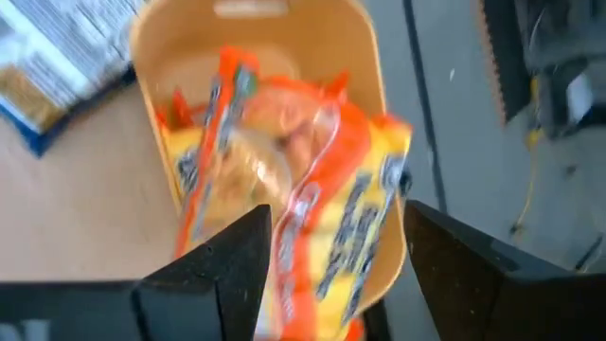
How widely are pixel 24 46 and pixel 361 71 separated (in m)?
0.187

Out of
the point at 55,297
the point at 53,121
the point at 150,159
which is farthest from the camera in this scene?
the point at 150,159

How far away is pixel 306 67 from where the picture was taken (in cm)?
24.0

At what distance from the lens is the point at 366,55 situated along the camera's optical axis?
20.7 centimetres

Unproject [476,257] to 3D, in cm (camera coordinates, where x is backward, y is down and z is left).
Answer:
(-6.4, 1.8, -3.6)

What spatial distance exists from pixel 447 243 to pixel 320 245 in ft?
0.279

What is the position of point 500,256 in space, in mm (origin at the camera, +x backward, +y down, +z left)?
(-64, 18, -41)

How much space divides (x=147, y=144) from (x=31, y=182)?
63 mm

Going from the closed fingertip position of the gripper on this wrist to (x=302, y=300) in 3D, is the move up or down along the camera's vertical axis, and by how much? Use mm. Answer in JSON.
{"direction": "down", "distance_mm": 45}

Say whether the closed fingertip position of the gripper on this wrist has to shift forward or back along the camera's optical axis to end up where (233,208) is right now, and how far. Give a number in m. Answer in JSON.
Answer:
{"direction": "forward", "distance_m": 0.034}

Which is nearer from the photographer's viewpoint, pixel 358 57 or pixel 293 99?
pixel 293 99

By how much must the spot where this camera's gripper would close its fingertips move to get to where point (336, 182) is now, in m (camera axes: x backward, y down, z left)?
(-0.046, -0.013, -0.006)

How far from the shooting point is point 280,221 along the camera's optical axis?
0.459 feet

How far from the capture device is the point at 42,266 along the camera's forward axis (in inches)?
6.80

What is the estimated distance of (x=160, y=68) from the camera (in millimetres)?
190

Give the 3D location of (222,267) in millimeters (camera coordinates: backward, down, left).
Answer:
(-67, 21, 18)

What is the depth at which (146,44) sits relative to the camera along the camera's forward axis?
0.148 meters

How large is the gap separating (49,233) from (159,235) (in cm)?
5.8

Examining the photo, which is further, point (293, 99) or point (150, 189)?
point (150, 189)

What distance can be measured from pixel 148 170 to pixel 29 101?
7.0cm

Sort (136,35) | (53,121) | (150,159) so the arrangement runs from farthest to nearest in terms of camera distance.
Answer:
(150,159) > (53,121) > (136,35)

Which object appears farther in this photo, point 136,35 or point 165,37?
point 165,37

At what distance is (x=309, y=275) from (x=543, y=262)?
106 mm

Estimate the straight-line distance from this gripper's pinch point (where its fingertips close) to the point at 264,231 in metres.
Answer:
0.026

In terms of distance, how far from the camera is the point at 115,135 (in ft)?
0.625

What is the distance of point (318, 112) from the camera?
15.7 cm

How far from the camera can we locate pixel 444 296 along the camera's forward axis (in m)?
0.077
